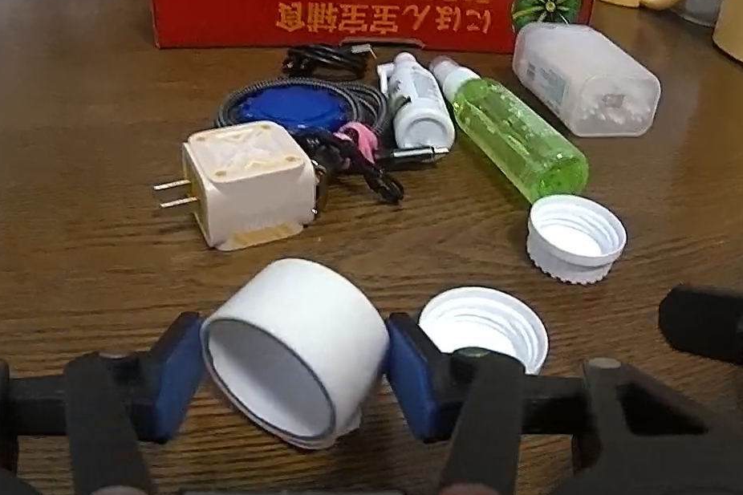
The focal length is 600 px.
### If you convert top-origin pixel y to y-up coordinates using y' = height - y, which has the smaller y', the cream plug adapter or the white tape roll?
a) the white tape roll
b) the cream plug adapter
a)

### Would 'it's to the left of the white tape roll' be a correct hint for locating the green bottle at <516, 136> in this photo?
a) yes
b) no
b)

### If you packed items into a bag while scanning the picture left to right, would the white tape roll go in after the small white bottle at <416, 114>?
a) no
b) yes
a)

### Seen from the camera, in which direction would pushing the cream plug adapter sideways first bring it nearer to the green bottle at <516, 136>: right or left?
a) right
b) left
a)

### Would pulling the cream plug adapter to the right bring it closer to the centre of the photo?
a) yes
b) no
a)

